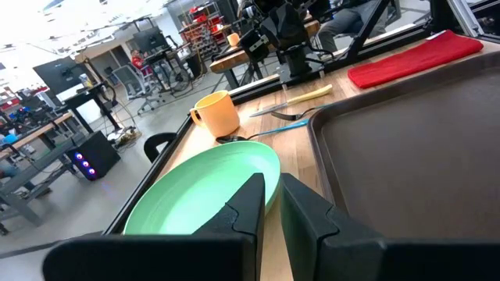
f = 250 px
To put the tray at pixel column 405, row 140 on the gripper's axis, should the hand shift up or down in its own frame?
Down.
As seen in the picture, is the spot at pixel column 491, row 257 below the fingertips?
Yes.
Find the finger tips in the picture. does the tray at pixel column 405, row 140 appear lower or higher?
Higher.
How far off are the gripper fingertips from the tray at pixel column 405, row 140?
About 0.322 metres.
